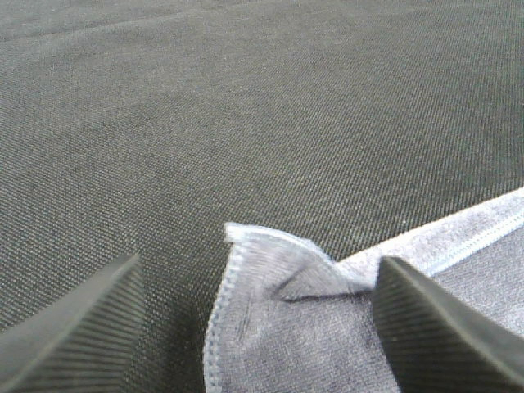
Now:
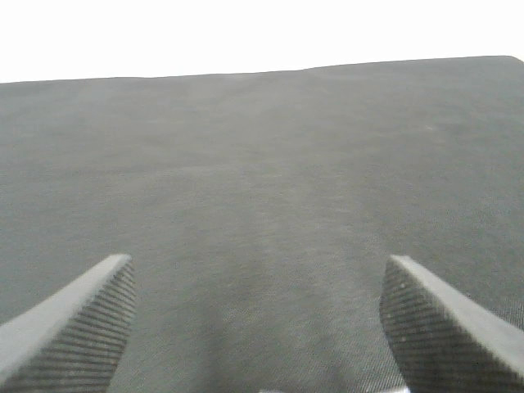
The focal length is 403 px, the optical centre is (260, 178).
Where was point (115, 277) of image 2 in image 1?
on the gripper
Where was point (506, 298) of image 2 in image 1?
out of view
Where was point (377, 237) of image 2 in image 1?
[383, 61]
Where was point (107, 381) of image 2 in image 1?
on the gripper
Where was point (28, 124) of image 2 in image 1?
out of view
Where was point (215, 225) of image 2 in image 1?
[154, 74]
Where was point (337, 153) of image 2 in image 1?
out of view
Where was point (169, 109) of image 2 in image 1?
out of view
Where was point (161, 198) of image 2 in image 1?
[76, 54]
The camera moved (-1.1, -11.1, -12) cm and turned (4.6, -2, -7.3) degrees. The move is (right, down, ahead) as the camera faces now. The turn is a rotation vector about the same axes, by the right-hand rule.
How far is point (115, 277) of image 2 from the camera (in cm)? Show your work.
In image 1: it moves with the camera, so can't triangulate
Depth by eye ~ 10.4 cm
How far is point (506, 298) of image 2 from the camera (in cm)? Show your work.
In image 1: out of view, so can't triangulate
Depth by eye ~ 37.5 cm
